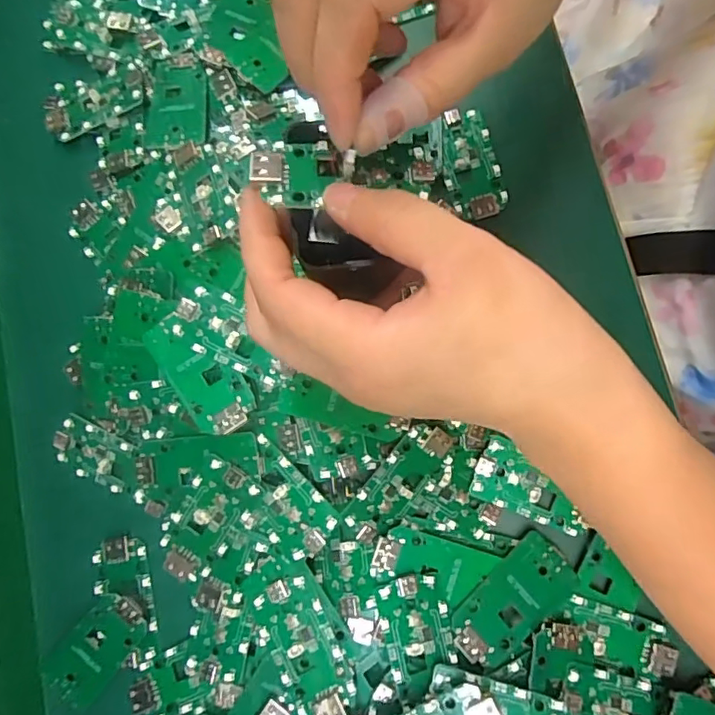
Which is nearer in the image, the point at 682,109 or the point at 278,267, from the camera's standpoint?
the point at 278,267

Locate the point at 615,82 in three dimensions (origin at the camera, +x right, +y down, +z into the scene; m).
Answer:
(0.167, -0.178, 0.344)

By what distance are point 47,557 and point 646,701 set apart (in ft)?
1.003

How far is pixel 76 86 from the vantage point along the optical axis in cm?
32.2

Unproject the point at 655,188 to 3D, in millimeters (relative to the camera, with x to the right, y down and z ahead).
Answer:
(166, -94, 297)

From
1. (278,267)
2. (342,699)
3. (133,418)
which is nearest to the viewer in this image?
(278,267)

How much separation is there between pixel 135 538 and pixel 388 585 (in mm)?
137

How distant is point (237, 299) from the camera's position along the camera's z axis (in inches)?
10.11

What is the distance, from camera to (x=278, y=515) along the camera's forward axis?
0.249 m

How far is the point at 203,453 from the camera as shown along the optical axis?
25.0 cm

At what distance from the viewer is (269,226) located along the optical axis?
180mm

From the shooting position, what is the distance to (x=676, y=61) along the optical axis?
30.9 centimetres

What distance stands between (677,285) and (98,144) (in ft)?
1.106

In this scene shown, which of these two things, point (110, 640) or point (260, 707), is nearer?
point (260, 707)

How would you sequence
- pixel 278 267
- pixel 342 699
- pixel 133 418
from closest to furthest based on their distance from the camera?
1. pixel 278 267
2. pixel 342 699
3. pixel 133 418

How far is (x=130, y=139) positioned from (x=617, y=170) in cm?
28.6

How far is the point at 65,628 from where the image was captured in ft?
0.901

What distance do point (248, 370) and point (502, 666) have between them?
0.177 meters

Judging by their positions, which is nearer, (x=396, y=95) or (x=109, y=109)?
(x=396, y=95)

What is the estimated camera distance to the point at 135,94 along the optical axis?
0.299 meters

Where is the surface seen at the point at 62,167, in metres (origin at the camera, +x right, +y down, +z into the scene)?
(-0.177, -0.114, 0.319)

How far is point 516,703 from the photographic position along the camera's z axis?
9.08 inches

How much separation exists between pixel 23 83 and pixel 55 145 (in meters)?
0.054
